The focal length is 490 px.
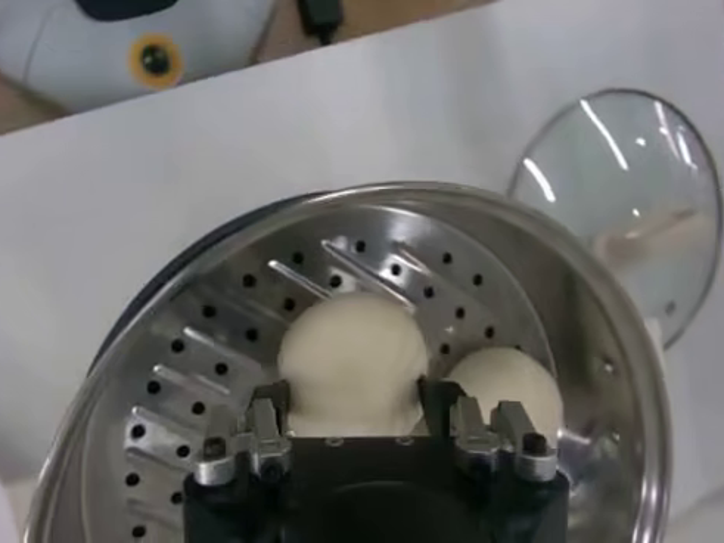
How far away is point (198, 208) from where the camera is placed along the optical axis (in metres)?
0.372

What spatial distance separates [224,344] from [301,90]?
0.239 m

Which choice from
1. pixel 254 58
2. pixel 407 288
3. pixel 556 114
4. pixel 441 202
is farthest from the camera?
pixel 254 58

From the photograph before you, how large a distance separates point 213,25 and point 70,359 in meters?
0.687

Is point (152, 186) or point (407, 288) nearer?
point (407, 288)

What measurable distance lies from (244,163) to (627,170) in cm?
40.5

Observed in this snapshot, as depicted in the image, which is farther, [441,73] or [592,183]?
[592,183]

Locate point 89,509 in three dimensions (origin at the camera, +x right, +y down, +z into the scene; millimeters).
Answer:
(-132, 115, 223)

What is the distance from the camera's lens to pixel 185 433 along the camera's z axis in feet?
0.797

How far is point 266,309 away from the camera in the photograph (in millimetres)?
254

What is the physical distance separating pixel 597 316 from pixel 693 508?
500 millimetres

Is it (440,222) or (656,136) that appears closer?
(440,222)

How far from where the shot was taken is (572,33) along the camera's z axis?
49.0cm

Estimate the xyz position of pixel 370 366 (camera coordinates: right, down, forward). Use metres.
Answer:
(0.004, 0.044, 0.226)

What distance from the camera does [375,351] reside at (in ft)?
0.745

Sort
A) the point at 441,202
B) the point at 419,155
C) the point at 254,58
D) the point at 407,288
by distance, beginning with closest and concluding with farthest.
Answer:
1. the point at 441,202
2. the point at 407,288
3. the point at 419,155
4. the point at 254,58

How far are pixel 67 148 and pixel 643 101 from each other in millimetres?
553

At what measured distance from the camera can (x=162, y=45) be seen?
80.4 cm

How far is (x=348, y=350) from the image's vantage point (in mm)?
227

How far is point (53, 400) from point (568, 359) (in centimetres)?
36.1

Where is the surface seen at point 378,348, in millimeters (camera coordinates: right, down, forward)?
(7, 36, 228)

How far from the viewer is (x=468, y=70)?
1.491 ft

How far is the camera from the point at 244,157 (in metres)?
0.383
